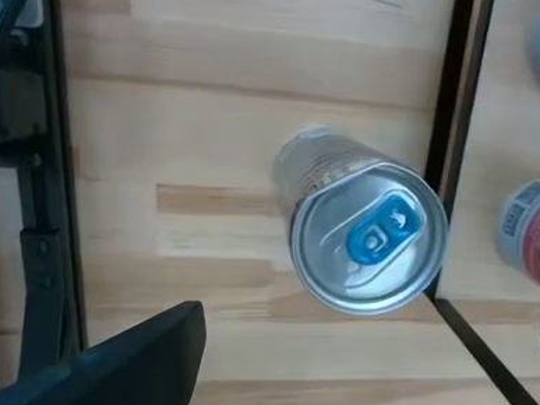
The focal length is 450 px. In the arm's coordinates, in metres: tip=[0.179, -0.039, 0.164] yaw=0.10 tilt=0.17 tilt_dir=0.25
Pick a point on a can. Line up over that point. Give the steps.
Can: at (363, 211)
Spot straight below the gripper: (344, 261)
Offset right in the image: about 0.007 m
Offset up in the image: about 0.016 m
Image right, in the arm's axes = (cos(yaw), sin(yaw)) = (cos(0.10), sin(0.10)) = (0.995, 0.100)
Image up, in the arm's axes = (-sin(yaw), cos(yaw)) = (-0.100, 0.995)
Move = offset right * image right + offset up * image up = 0.007 * (0.995, 0.100) + 0.016 * (-0.100, 0.995) = (0.005, 0.017) m
Goal = tip + move = (0.179, -0.039) + (0.005, 0.017) = (0.184, -0.022) m
Length of the move = sqrt(0.005^2 + 0.017^2) = 0.018 m
Lined up already (within 0.02 m)? 0.018 < 0.02, so yes
